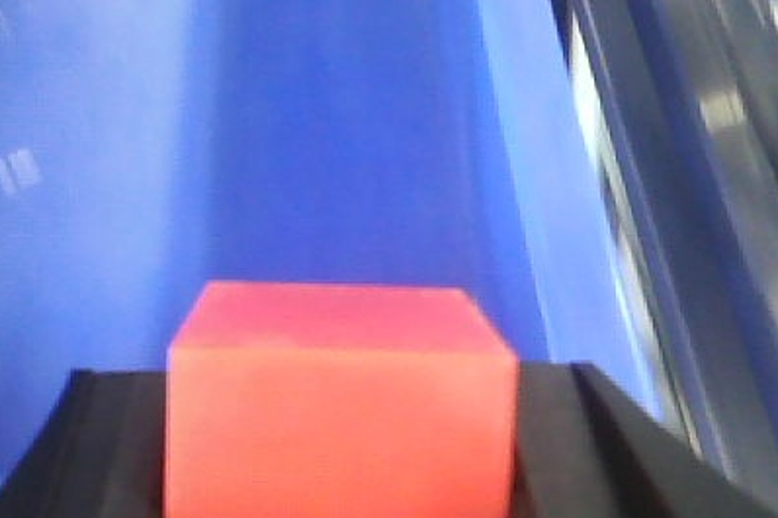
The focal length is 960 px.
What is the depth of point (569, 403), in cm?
10.4
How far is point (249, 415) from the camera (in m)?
0.090
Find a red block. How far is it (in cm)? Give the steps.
Pixel: (341, 419)
Edges: (167, 476), (511, 485)
Span in pixels = sqrt((511 - 167)^2 + (485 - 476)^2) = 344 px
Real span: about 3.3 cm
Depth = focal length * real span / span in pixels = 960 * 3.3 / 344 = 9.2 cm
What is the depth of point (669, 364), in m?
0.418
